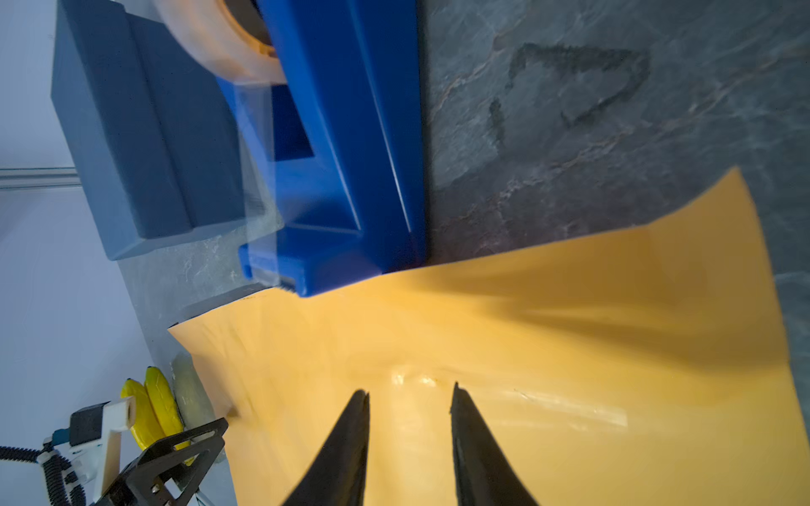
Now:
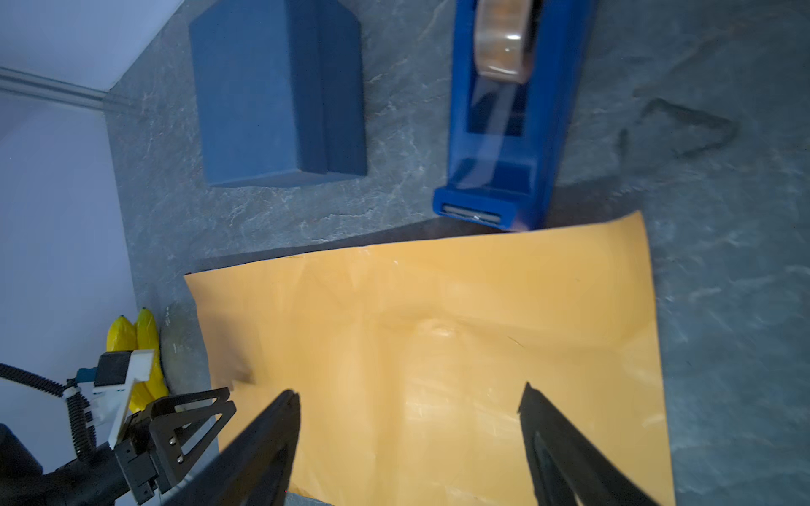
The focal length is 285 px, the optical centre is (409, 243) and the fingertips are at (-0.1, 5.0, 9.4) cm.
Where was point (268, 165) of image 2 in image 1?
[126, 238]
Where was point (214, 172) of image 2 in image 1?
[108, 246]
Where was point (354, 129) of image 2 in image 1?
[228, 170]
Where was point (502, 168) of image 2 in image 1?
[312, 201]
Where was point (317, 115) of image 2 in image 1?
[160, 171]
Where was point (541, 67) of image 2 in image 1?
[287, 57]
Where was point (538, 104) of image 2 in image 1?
[312, 107]
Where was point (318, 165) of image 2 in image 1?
[173, 225]
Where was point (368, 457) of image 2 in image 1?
out of view
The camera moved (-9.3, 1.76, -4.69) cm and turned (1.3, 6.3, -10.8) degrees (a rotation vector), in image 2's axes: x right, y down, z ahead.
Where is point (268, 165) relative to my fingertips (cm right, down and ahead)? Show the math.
Match in image 1: (126, 238)
Lens distortion: small
Without the rotation = (126, 238) rotated by (-1.3, -6.3, 10.8) degrees = (63, 181)
Disparity in x = 63 − 268 = -205 px
Pixels from centre = 63 − 409 = -346 px
Depth = (focal length × move right − pixels from centre × move ahead) ÷ disparity = (285 × (-9.3) − (-346) × (-4.69)) ÷ (-205) = (-2650.5 − 1622.74) ÷ (-205) = -4273.24 ÷ (-205) = 20.8 cm
Right of the camera ≈ -10.4 cm
Down from the camera ≈ -5.3 cm
From the fingertips = (right, down, depth) − fingertips = (-10.4, -5.3, 20.8) − (-0.1, 5.0, 9.4) = (-10.3, -10.3, 11.4) cm
Between the fingers? no
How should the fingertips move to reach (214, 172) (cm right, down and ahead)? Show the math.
Match in image 1: (108, 246)
Lens distortion: small
Without the rotation = (108, 246) rotated by (-1.3, -6.3, 10.8) degrees = (39, 186)
Disparity in x = 39 − 214 = -175 px
Pixels from centre = 39 − 409 = -370 px
Depth = (focal length × move right − pixels from centre × move ahead) ÷ disparity = (285 × (-9.3) − (-370) × (-4.69)) ÷ (-175) = (-2650.5 − 1735.3) ÷ (-175) = -4385.8 ÷ (-175) = 25.1 cm
Right of the camera ≈ -17.3 cm
Down from the camera ≈ -5.9 cm
From the fingertips = (right, down, depth) − fingertips = (-17.3, -5.9, 25.1) − (-0.1, 5.0, 9.4) = (-17.2, -10.9, 15.7) cm
Between the fingers? no
